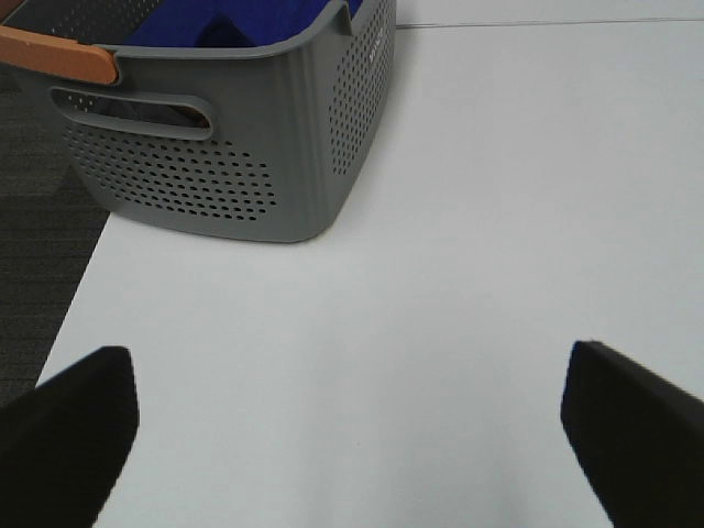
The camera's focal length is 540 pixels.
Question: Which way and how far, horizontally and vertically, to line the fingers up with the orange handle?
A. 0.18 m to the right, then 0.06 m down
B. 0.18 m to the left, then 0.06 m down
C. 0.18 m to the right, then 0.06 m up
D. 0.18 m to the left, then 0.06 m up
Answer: D

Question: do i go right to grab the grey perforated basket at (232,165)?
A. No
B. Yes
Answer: A

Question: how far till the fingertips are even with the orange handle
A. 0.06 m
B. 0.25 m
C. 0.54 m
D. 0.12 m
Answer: B

